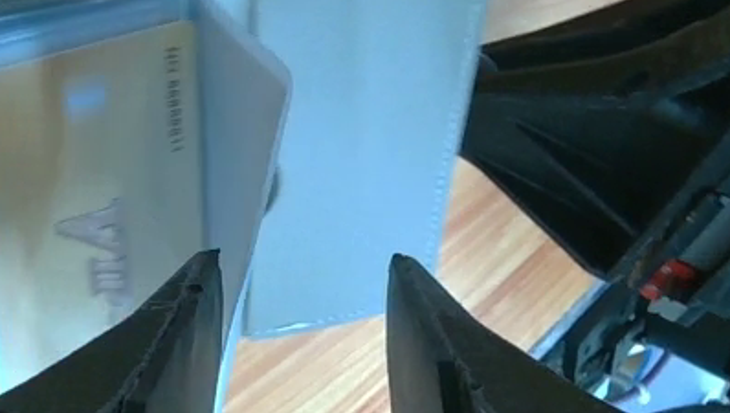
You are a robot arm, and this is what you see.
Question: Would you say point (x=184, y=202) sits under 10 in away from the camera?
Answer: Yep

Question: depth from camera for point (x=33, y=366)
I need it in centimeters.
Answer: 16.7 cm

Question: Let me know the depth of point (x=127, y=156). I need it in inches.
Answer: 6.4 in

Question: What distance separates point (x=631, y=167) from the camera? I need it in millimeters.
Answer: 209 mm

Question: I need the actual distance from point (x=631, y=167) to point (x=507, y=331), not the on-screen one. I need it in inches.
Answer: 7.9 in

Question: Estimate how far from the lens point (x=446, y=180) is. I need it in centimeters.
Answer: 21.6 cm

